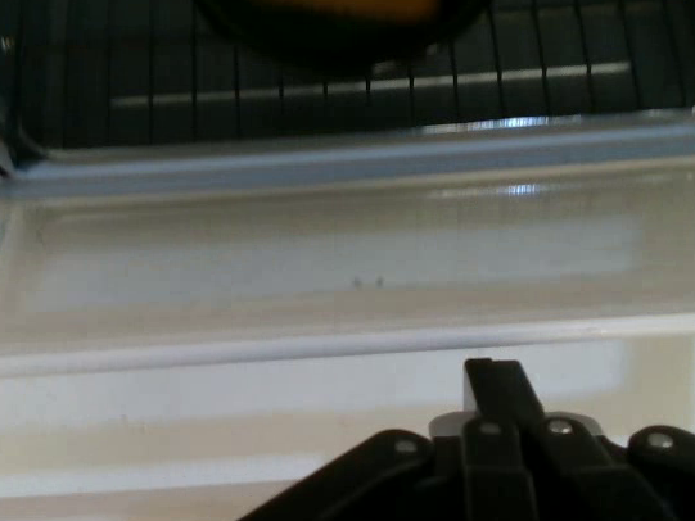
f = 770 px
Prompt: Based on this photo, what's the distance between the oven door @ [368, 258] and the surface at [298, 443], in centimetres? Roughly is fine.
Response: Best guess: 11 centimetres.

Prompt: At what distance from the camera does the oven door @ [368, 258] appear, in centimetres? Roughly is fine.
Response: Close to 45 centimetres.

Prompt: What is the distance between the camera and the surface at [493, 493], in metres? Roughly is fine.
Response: Its depth is about 0.11 metres.

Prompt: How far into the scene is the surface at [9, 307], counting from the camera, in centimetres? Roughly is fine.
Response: About 45 centimetres.

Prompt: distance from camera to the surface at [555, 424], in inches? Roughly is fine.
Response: 6 inches, roughly.

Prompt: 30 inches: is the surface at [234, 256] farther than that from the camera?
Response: nope

